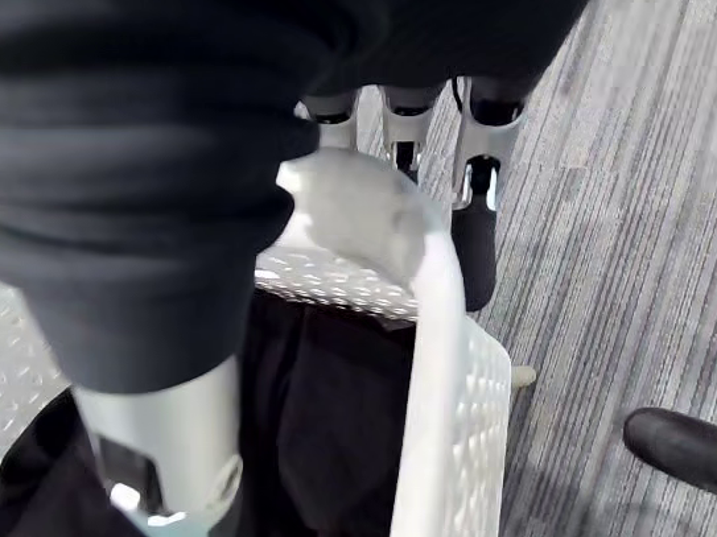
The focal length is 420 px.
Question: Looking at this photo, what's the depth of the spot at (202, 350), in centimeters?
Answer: 6.8

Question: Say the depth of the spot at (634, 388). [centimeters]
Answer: 51.1

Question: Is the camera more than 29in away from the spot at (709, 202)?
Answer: Nope.

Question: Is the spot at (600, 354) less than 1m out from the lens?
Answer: Yep.

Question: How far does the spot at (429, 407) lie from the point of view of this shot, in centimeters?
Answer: 9.7

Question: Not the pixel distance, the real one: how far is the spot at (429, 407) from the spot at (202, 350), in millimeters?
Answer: 55

